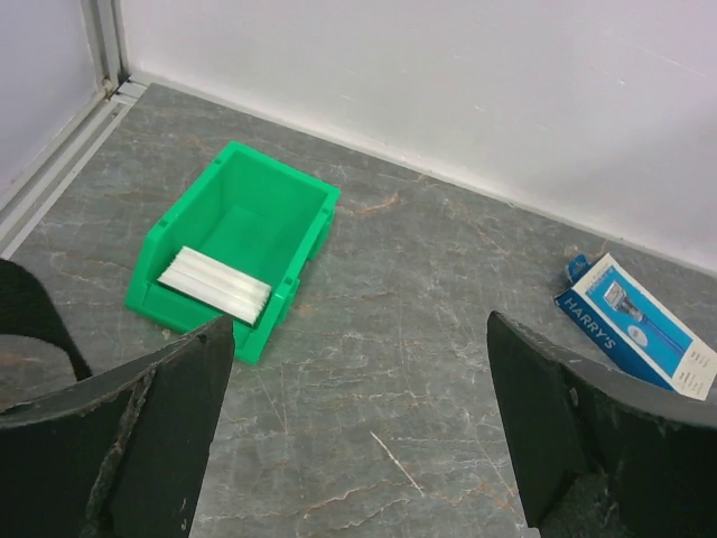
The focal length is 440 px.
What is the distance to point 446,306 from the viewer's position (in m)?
0.499

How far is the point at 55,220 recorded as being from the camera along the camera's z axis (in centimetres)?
41.4

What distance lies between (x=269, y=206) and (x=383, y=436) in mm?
261

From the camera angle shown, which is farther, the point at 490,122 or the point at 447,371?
the point at 490,122

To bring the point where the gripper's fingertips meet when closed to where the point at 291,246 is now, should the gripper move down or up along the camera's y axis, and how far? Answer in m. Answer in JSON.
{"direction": "up", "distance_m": 0.046}

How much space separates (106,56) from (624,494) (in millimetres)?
668

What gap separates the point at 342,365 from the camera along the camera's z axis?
419 mm

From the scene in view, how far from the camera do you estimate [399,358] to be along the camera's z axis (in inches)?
17.43

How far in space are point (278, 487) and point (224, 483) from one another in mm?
41

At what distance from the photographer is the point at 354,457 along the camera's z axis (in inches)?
14.76

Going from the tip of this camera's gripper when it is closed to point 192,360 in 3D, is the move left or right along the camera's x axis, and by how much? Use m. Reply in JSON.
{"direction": "left", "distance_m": 0.043}

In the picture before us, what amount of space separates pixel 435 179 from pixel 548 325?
24.8cm

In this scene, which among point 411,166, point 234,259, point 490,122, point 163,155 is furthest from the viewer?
point 411,166

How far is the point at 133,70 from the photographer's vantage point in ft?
1.891

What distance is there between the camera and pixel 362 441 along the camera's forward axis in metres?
0.385

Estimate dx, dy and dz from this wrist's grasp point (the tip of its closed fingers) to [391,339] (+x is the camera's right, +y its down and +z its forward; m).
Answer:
(0.029, 0.051, 0.303)

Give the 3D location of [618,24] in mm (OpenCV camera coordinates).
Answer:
(276, -268, 473)

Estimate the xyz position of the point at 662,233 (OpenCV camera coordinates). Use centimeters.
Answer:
(46.8, -5.8, 68.4)

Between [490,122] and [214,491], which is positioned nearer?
[214,491]

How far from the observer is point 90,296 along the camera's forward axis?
383 mm

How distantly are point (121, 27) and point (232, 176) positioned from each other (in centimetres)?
27.7

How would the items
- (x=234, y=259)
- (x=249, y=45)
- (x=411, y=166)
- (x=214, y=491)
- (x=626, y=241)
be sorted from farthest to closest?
(x=626, y=241)
(x=411, y=166)
(x=249, y=45)
(x=234, y=259)
(x=214, y=491)

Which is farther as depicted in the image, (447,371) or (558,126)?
(558,126)

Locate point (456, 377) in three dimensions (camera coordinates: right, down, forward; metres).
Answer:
(0.094, 0.110, 0.450)

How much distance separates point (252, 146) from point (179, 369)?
48.9 cm

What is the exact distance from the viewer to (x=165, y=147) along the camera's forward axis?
506mm

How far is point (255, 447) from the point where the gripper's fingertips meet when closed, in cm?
25.6
